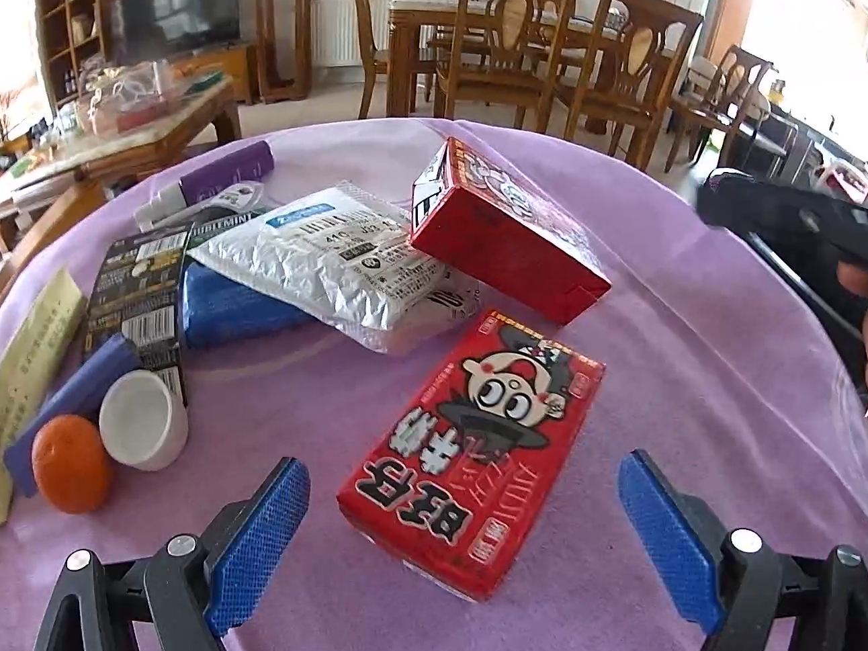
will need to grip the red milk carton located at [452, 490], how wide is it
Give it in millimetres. It measures about 46 millimetres.
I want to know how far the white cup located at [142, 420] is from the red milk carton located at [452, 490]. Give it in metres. About 0.12 metres, straight-line.
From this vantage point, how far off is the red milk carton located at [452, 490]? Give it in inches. Estimated at 4 inches.
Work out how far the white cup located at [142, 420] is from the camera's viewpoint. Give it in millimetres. 123 millimetres.
